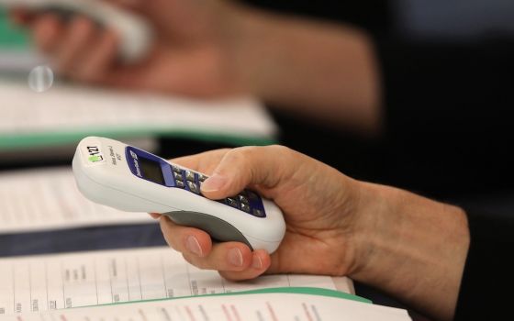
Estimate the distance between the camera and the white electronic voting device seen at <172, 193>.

31 inches

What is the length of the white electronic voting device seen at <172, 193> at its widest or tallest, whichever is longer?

6 inches

